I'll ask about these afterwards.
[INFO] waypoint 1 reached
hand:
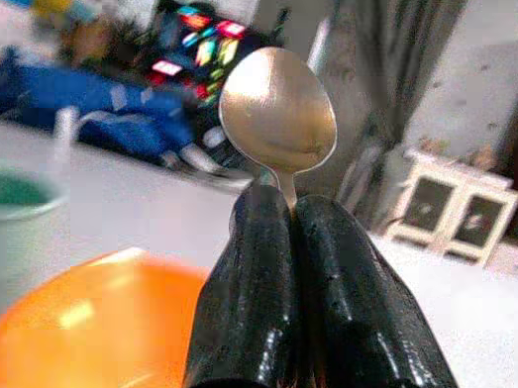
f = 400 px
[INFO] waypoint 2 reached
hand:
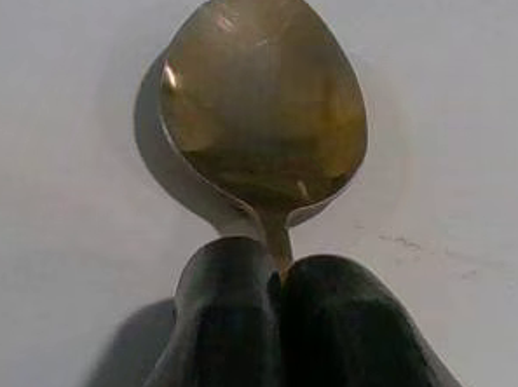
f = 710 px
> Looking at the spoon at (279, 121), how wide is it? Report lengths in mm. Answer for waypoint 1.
43 millimeters
